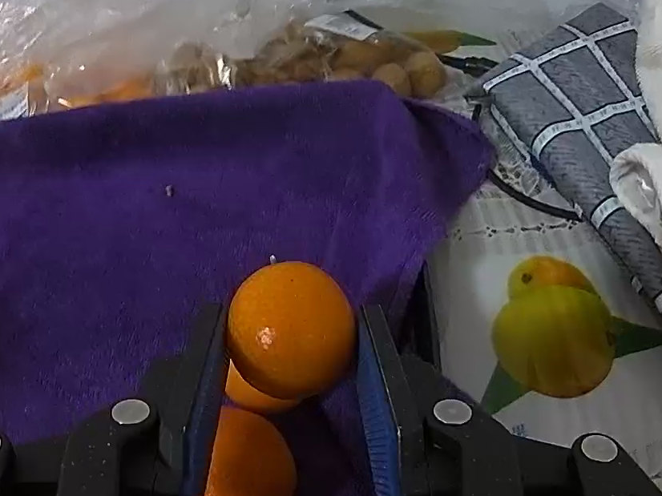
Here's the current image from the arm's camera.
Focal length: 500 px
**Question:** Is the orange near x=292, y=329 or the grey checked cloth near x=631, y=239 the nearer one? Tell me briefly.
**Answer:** The orange is in front.

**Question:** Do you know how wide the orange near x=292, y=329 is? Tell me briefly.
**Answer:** Probably around 2.9 centimeters.

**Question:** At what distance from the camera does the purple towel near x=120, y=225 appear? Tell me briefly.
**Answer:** Looks like 22.9 centimeters.

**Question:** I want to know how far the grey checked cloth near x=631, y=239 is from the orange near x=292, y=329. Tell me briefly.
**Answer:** Estimated: 13.6 centimeters.

